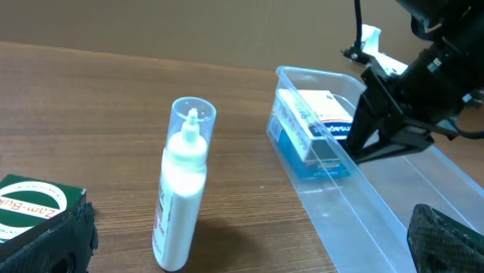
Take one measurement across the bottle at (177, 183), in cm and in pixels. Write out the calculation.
True span ≈ 2.9 cm
Endpoints: (160, 181), (203, 187)
Span in pixels = √((203 - 160)² + (187 - 181)²) = 43 px
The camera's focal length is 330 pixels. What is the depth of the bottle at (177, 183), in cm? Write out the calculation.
Depth = focal length · true span / span in pixels = 330 · 2.9 / 43 = 22.3 cm
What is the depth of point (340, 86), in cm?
47.7
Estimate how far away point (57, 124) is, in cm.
37.7
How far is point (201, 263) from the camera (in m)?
0.274
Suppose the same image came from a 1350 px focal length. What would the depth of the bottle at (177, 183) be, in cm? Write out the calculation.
Depth = focal length · true span / span in pixels = 1350 · 2.9 / 43 = 91.0 cm
